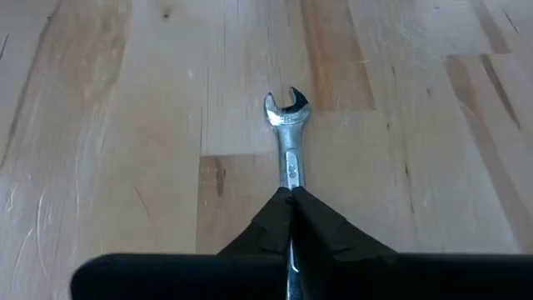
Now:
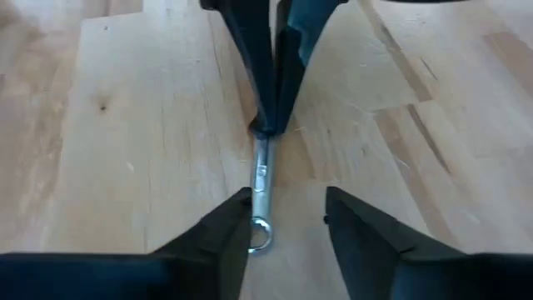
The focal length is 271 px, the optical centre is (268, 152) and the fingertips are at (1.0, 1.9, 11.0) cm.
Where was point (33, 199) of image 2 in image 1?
[97, 88]
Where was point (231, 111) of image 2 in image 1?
[294, 36]
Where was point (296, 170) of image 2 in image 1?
[355, 99]
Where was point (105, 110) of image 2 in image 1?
[168, 18]
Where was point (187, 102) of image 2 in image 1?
[251, 22]
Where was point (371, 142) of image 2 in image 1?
[436, 85]
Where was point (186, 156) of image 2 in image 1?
[245, 70]
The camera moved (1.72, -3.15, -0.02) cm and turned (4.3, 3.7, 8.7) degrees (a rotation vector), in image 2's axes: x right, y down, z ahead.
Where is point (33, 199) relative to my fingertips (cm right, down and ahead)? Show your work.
Same point in image 1: (97, 88)
Lens distortion: small
With the camera's turn undone = (97, 88) rotated by (-4.3, -3.7, -8.7) degrees = (67, 135)
Shift in y = 135 - 199 = -64 px
Pixels from centre = 135 - 152 = -17 px
Depth = (focal length × move down - pixels from centre × move ahead) / shift = (271 × (-3.15) - (-17) × (-0.02)) / (-64) = (-853.65 - 0.34) / (-64) = -853.99 / (-64) = 13.3 cm
Right of the camera ≈ -11.7 cm
Down from the camera ≈ 2.4 cm
From the fingertips = (right, down, depth) - fingertips = (-11.7, 2.4, 13.3) - (1.0, 1.9, 11.0) = (-12.7, 0.5, 2.3) cm
Between the fingers? no
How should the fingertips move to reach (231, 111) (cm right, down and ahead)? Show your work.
Same point in image 1: (294, 36)
Lens distortion: small
With the camera's turn undone = (294, 36) rotated by (-4.3, -3.7, -8.7) degrees = (260, 58)
Shift in y = 58 - 111 = -53 px
Pixels from centre = 58 - 152 = -94 px
Depth = (focal length × move down - pixels from centre × move ahead) / shift = (271 × (-3.15) - (-94) × (-0.02)) / (-53) = (-853.65 - 1.88) / (-53) = -855.53 / (-53) = 16.1 cm
Right of the camera = (x - centre x) × depth / focal length = (231 - 268) × 16.1 / 271 = -2.2 cm
Down from the camera = (y - centre y) × depth / focal length = (111 - 152) × 16.1 / 271 = -2.4 cm
From the fingertips = (right, down, depth) - fingertips = (-2.2, -2.4, 16.1) - (1.0, 1.9, 11.0) = (-3.2, -4.3, 5.1) cm
Between the fingers? no
